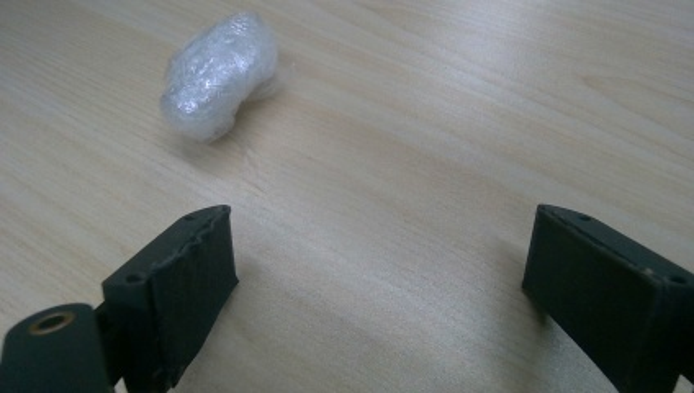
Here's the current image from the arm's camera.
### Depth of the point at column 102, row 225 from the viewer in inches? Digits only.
4.5

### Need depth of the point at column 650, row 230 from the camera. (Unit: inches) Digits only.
4.5

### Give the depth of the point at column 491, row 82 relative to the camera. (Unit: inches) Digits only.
5.7

